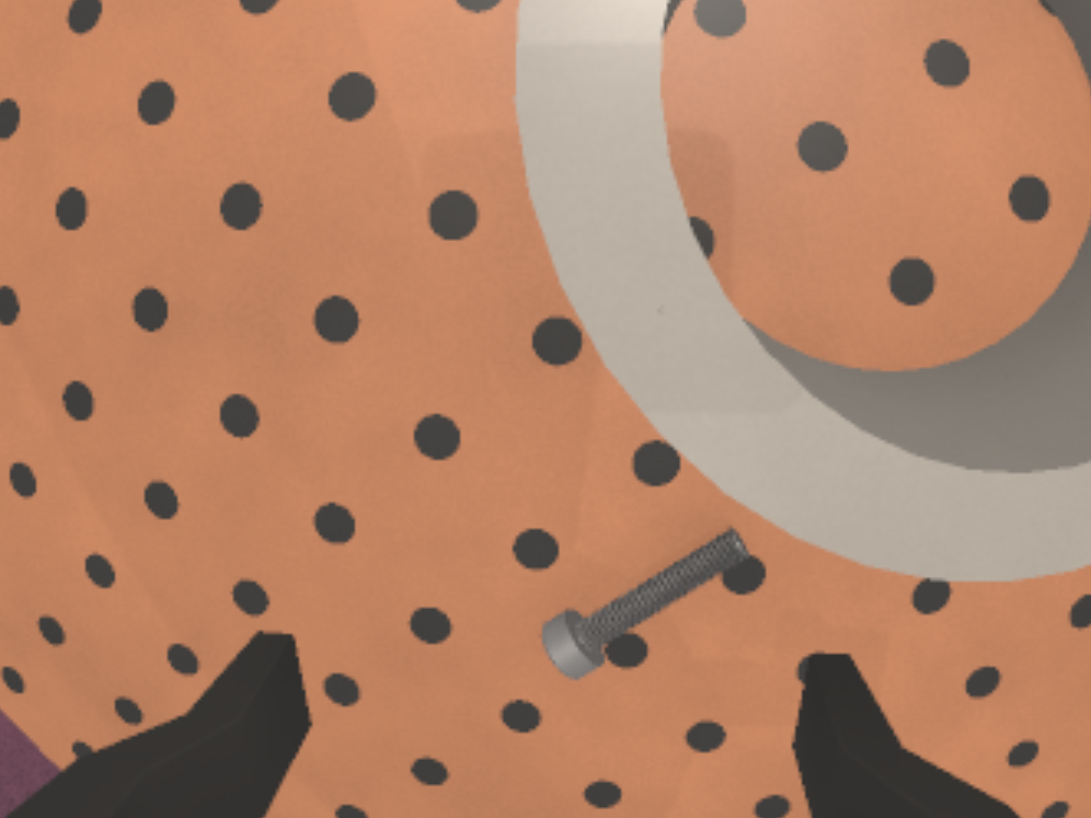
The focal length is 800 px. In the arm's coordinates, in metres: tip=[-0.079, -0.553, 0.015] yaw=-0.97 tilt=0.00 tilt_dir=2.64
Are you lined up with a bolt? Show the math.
Bolt: pixel (586, 635)
Where the gripper would land: (555, 633)
Error right in the image ≈ 0.006 m
Error up in the image ≈ 0.004 m
Image right, in the arm's axes = (cos(yaw), sin(yaw)) = (cos(-0.97), sin(-0.97)) = (0.565, -0.825)
Image up, in the arm's axes = (-sin(yaw), cos(yaw)) = (0.825, 0.565)
Move = error right * image right + error up * image up = 0.006 * (0.565, -0.825) + 0.004 * (0.825, 0.565) = (0.007, -0.003) m
Target = tip + move = (-0.079, -0.553) + (0.007, -0.003) = (-0.072, -0.556) m
Length of the move = sqrt(0.007^2 + (-0.003)^2) = 0.008 m
Lined up (within 0.02 m)? 0.008 < 0.02, so yes
